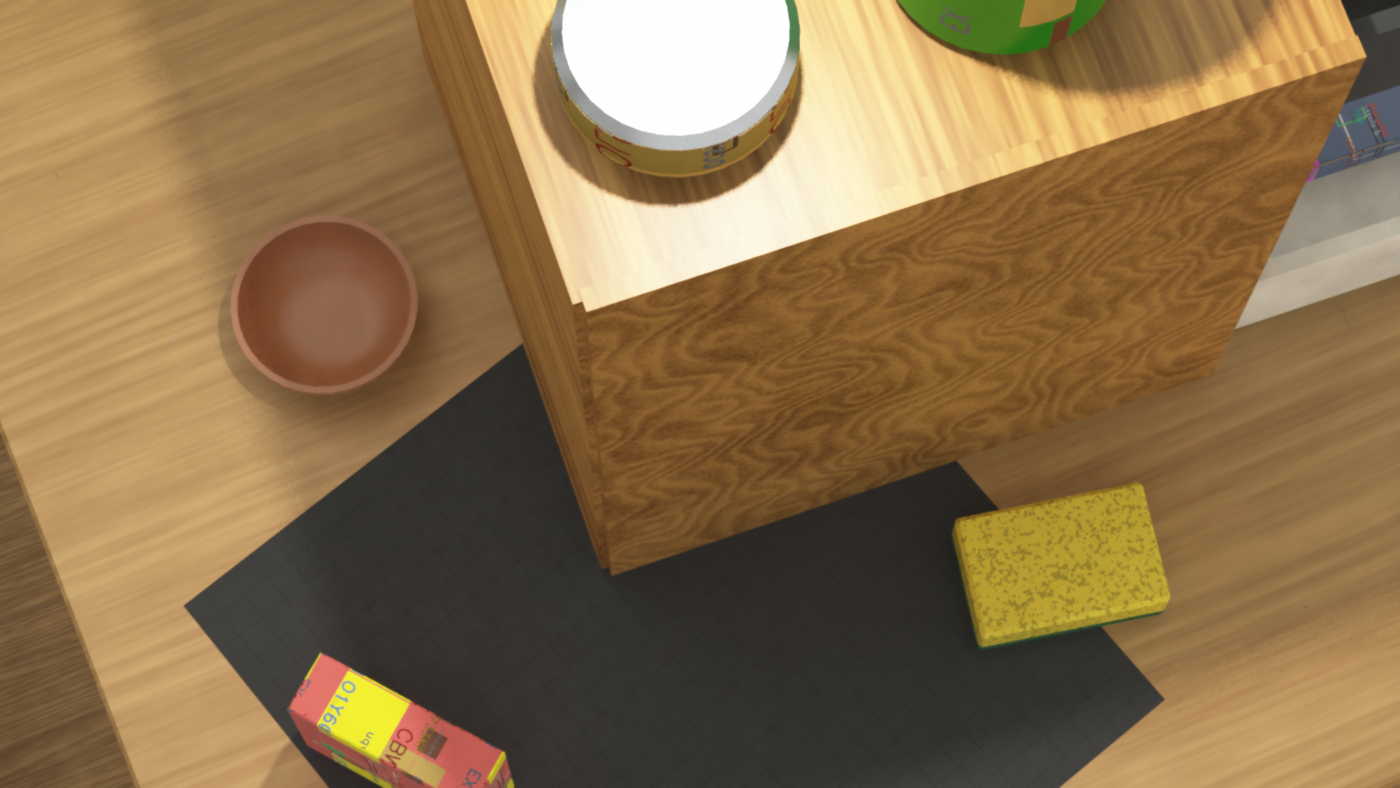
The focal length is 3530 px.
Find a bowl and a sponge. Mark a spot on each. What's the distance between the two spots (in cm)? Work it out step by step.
Bowl: at (324, 305), depth ≈ 160.7 cm
Sponge: at (1060, 566), depth ≈ 154.9 cm
Offset across the image ≈ 34.9 cm
Depth offset = 160.7 - 154.9 = 5.8 cm
Total distance = √(offset across the image² + depth offset²) = √(34.9² + 5.8²) = 35.4 cm
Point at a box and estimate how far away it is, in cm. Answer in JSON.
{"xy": [390, 734], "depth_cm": 147.1}
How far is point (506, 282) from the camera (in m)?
1.575
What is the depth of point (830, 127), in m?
1.228
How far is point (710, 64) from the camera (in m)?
1.197
